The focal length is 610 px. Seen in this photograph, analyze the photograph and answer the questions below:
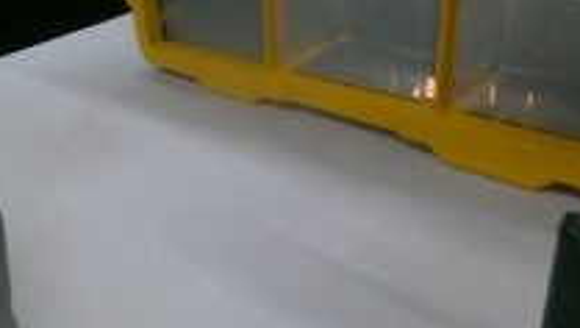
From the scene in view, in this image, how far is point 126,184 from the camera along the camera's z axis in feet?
1.084

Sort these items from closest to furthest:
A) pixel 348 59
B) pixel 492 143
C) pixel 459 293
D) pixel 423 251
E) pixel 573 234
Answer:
1. pixel 573 234
2. pixel 459 293
3. pixel 423 251
4. pixel 492 143
5. pixel 348 59

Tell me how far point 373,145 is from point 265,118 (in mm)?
80

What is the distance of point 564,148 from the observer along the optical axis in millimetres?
292

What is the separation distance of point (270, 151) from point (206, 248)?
98 mm

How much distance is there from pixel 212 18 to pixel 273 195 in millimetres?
180

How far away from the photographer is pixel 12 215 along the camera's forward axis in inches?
12.13

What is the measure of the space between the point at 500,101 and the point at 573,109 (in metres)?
0.033

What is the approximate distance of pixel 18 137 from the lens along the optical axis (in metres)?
0.393

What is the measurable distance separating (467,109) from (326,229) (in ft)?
0.343

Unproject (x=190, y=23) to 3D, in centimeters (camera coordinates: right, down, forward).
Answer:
(-7.6, -10.6, 45.7)

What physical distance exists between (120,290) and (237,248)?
56 mm

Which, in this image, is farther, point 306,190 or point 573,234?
point 306,190

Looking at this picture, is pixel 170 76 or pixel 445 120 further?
pixel 170 76

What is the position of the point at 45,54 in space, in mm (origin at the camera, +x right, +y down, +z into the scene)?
(-233, -105, 559)

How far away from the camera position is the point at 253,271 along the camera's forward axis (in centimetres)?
26.0

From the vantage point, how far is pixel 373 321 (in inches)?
9.13

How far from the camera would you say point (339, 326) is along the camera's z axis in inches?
9.03

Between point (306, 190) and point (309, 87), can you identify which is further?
point (309, 87)

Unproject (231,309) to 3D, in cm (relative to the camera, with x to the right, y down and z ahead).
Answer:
(-2.4, 5.9, 23.9)

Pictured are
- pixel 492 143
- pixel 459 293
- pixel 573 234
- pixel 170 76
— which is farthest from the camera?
pixel 170 76

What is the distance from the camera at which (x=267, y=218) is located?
295mm

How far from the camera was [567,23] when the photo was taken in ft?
0.937
